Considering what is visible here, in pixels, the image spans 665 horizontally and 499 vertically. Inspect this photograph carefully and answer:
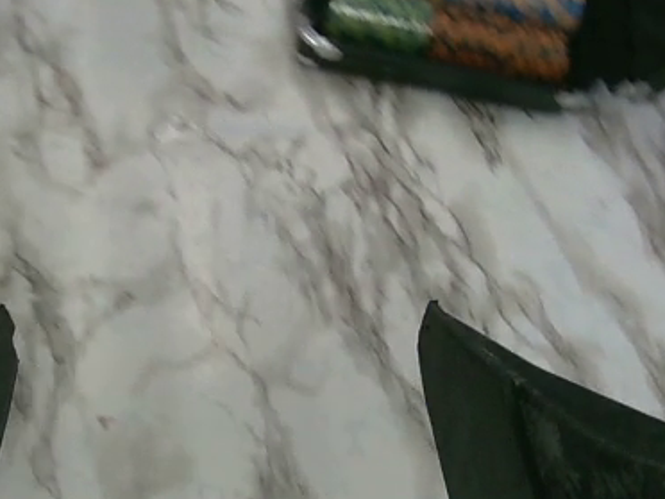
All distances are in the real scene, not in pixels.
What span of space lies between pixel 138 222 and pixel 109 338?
0.241 feet

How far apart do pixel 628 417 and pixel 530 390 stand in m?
0.013

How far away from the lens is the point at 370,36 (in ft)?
1.522

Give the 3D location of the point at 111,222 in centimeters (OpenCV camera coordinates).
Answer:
(-13.4, -1.6, 41.2)

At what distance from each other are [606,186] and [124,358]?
1.150ft

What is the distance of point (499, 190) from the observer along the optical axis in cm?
49.2

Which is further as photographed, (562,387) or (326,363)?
(326,363)

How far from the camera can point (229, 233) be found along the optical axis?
0.429 m

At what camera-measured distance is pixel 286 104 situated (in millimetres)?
471

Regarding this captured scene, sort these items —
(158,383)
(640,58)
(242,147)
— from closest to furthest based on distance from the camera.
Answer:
(158,383)
(242,147)
(640,58)

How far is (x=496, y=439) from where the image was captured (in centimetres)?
10.9

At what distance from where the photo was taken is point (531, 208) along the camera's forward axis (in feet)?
1.621

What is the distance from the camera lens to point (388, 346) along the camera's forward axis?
1.420 ft

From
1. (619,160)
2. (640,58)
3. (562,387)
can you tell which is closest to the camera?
(562,387)

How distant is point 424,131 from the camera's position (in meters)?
0.492

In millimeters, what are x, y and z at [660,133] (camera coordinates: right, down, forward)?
(239, -86, 546)

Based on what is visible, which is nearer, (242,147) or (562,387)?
(562,387)

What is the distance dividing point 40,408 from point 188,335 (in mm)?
91

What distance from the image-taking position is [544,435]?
0.093m

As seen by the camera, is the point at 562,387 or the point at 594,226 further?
the point at 594,226

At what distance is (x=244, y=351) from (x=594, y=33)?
12.95 inches

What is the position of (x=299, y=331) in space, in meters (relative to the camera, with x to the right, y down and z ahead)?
(-0.021, 0.049, 0.420)

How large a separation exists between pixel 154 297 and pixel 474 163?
236 mm
